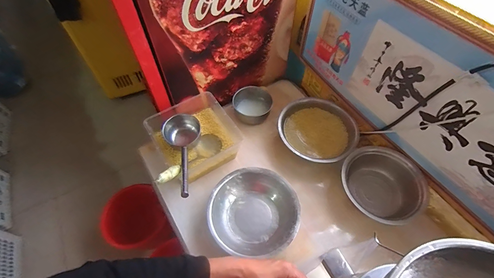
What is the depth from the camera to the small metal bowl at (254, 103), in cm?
119.0
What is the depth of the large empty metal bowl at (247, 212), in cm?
93.1
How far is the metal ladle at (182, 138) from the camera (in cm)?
93.9
